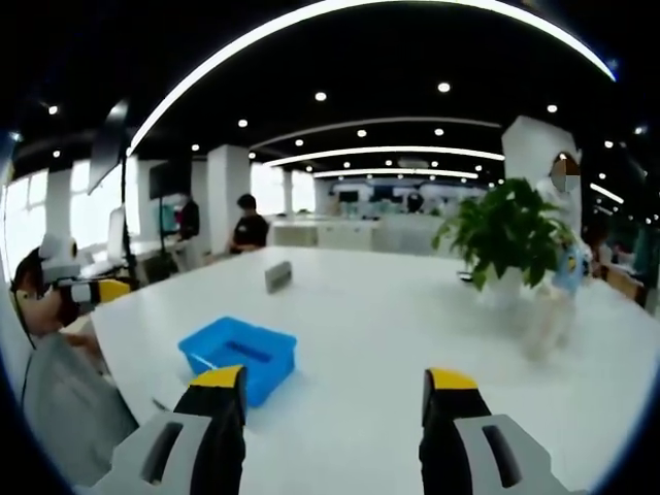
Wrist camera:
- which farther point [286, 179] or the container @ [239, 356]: Point [286, 179]
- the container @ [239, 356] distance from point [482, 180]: 5.68 m
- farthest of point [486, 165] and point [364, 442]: Point [486, 165]
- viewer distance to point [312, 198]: 5.32 m
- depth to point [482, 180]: 4.06 m
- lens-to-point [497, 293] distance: 0.44 m
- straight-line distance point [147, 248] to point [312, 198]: 4.19 m
